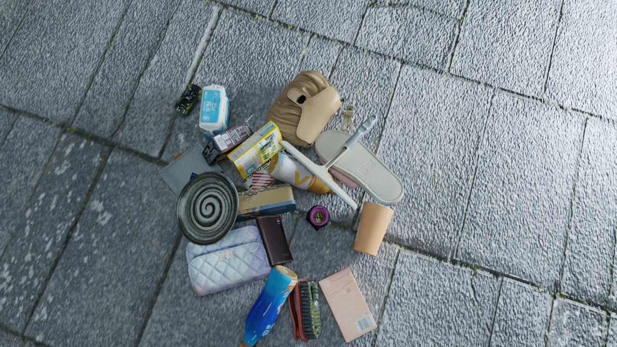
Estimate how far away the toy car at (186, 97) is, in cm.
119.0
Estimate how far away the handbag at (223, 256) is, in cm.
106.7
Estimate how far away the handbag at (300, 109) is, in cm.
115.9
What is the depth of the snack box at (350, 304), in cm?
107.2
